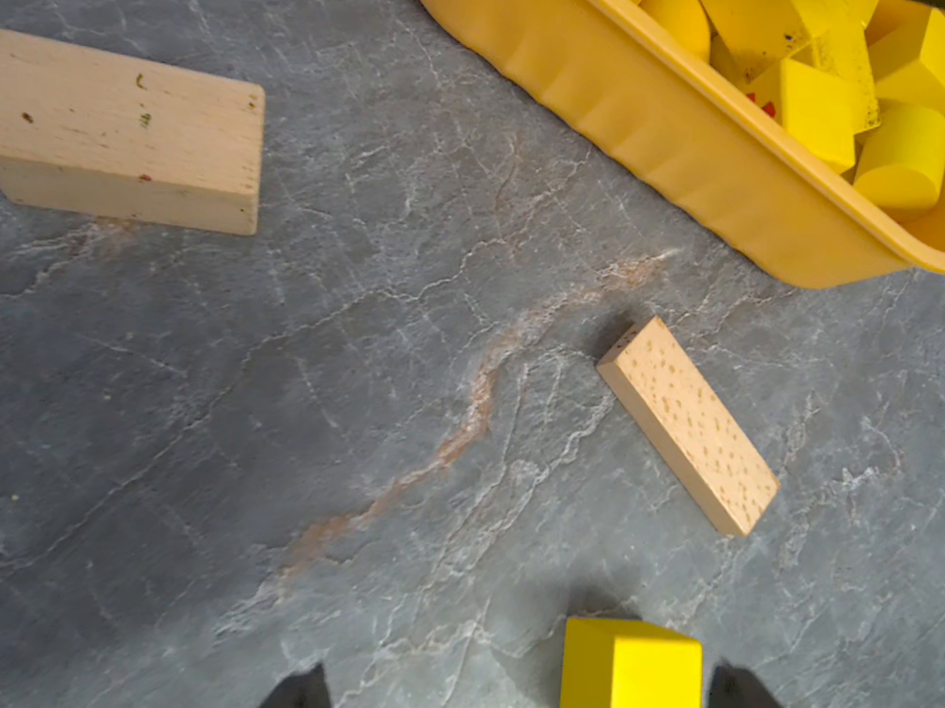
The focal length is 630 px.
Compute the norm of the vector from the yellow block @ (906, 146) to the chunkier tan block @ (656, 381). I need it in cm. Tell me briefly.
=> Going straight from the yellow block @ (906, 146) to the chunkier tan block @ (656, 381) covers 13.2 cm.
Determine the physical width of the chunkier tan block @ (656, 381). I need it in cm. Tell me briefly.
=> The real width of the chunkier tan block @ (656, 381) is roughly 2.8 cm.
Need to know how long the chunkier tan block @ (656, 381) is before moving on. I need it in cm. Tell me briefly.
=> Measured end to end, the chunkier tan block @ (656, 381) is approximately 7.7 cm.
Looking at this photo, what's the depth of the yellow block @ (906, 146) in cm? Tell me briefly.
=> The range from the camera to the yellow block @ (906, 146) is 23.9 cm.
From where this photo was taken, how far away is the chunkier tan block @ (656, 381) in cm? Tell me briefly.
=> In camera coordinates, the chunkier tan block @ (656, 381) has a depth of 21.5 cm.
